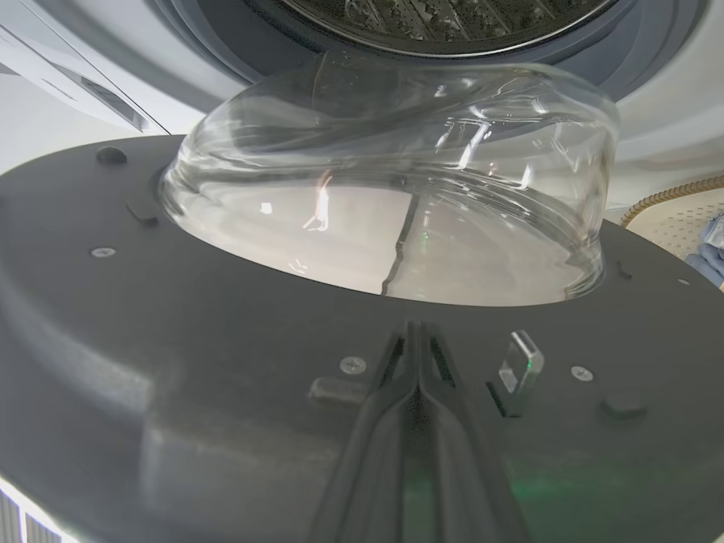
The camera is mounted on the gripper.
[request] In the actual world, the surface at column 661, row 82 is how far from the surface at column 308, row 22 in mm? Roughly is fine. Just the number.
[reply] 310
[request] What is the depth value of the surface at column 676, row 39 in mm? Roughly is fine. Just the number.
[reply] 164
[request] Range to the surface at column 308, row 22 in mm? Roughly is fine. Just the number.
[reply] 367
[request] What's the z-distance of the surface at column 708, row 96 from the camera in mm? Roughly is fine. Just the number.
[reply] 207
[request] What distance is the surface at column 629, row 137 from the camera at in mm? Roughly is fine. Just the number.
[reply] 294
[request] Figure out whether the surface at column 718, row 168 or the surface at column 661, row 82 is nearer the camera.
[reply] surface at column 661, row 82
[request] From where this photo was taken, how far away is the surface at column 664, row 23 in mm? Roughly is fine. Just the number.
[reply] 152
